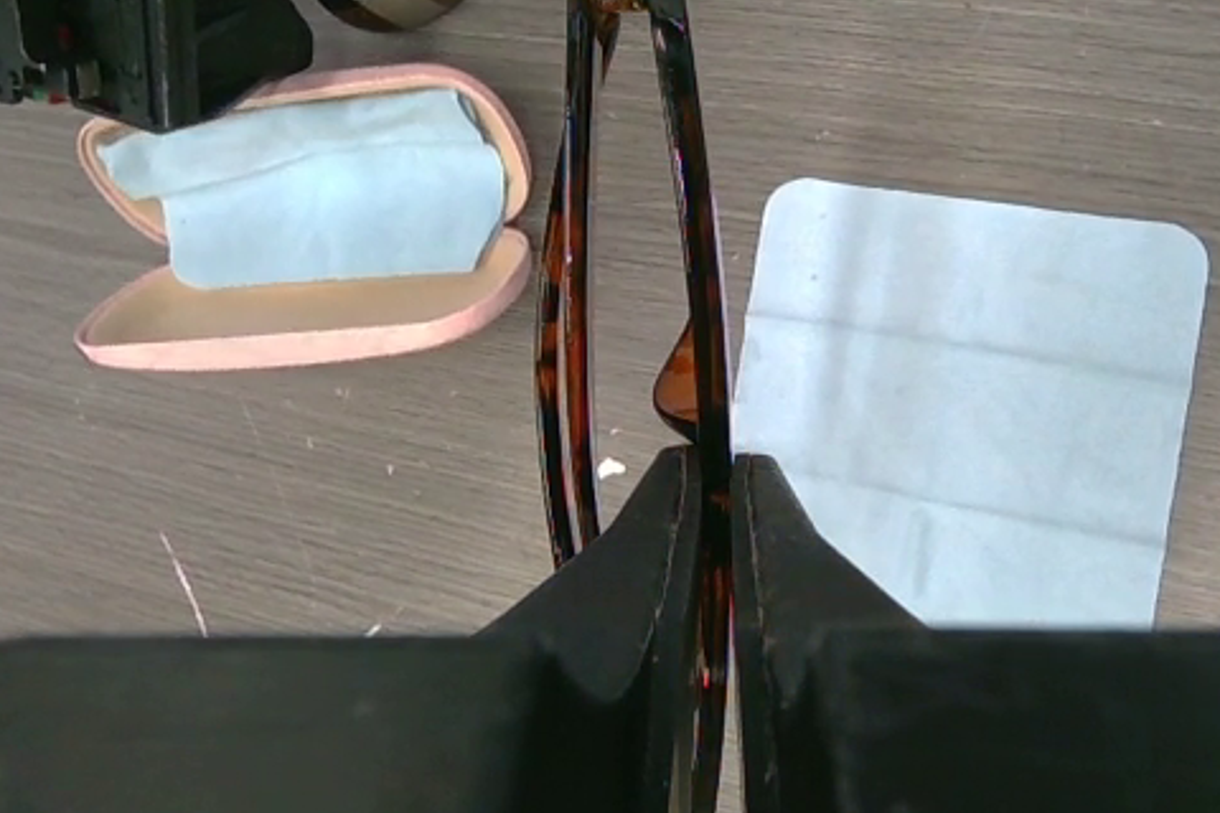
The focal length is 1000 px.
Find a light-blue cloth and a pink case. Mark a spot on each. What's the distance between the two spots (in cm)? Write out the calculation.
Light-blue cloth: at (346, 189), depth: about 34.7 cm
Pink case: at (161, 323), depth: about 34.6 cm
Gap in the image plane: about 8.0 cm
Depth gap = 34.7 - 34.6 = 0.1 cm
Straight-line distance = sqrt(gap in the image plane^2 + depth gap^2) = sqrt(8.0^2 + 0.1^2) = 8.0 cm
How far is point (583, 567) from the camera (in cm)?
9.7
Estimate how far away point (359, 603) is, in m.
0.355
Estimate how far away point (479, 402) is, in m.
0.348
